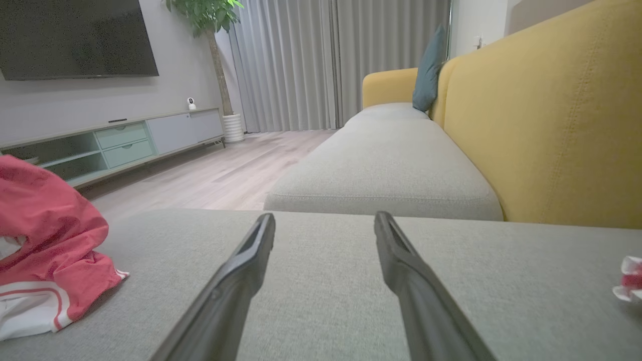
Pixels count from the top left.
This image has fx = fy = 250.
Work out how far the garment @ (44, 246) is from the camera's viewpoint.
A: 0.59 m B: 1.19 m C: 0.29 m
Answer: C: 0.29 m
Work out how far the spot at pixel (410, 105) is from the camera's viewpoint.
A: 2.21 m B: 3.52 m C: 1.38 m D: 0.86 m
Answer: A: 2.21 m
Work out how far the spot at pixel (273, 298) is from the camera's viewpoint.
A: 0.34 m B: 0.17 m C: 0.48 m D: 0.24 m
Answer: D: 0.24 m
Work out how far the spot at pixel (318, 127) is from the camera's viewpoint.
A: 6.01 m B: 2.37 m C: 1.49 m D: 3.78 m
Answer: D: 3.78 m
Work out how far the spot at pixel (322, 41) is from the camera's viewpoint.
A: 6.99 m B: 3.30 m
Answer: B: 3.30 m
